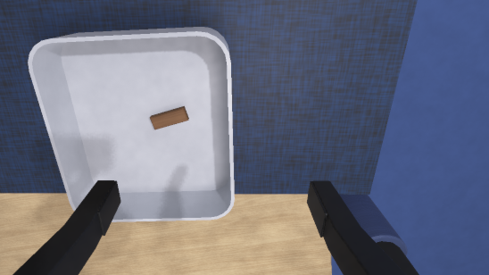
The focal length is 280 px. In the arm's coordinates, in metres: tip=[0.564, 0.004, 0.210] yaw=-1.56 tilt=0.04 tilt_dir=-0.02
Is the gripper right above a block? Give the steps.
Block: at (169, 118)
Spot straight below the gripper: (218, 71)
Offset right in the image ≈ -0.069 m
Offset up in the image ≈ -0.060 m
Image right, in the arm's axes = (cos(yaw), sin(yaw)) = (cos(-1.56), sin(-1.56)) = (0.011, -1.000)
Image up, in the arm's axes = (-sin(yaw), cos(yaw)) = (1.000, 0.011)
Move = offset right × image right + offset up × image up = -0.069 × (0.011, -1.000) + (-0.060) × (1.000, 0.011) = (-0.061, 0.068) m
Target = tip + move = (0.564, 0.004) + (-0.061, 0.068) = (0.503, 0.072) m
Length of the move = √((-0.061)² + 0.068²) = 0.091 m
Lined up (within 0.02 m)? 0.091 ≥ 0.02, so no
